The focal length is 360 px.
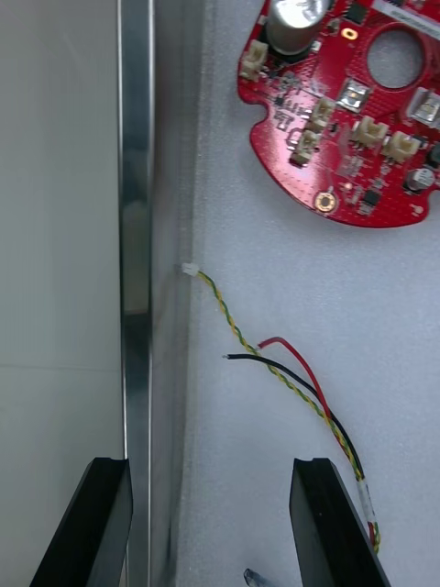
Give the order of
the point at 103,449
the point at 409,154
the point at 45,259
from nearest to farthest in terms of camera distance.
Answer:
the point at 409,154, the point at 45,259, the point at 103,449

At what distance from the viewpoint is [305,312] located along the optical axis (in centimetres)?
14.7

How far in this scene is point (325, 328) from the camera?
5.84 inches

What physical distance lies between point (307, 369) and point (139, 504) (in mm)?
90

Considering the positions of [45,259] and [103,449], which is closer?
[45,259]

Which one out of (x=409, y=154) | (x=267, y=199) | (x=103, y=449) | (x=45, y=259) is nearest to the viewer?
(x=409, y=154)

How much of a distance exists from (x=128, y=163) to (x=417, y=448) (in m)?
0.17

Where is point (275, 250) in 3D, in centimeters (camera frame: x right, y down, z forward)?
(2.5, -1.7, 14.2)

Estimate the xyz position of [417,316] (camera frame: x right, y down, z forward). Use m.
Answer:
(0.082, 0.009, 0.143)

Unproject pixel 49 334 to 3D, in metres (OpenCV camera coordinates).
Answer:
(-0.076, 0.019, 0.169)

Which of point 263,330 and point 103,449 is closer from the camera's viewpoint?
point 263,330

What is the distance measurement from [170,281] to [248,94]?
70 millimetres

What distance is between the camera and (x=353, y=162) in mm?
118

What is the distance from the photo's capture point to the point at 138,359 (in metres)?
0.13

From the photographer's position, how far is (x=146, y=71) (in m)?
0.11

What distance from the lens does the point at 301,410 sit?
15.9cm

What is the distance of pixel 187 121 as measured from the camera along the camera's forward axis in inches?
5.24

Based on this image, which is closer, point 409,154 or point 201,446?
point 409,154

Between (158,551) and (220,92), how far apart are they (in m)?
0.20

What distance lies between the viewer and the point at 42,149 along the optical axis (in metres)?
0.14

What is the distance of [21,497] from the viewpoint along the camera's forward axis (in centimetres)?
20.0

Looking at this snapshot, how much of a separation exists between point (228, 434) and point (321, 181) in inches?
4.58

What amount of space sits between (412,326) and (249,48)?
4.64 inches
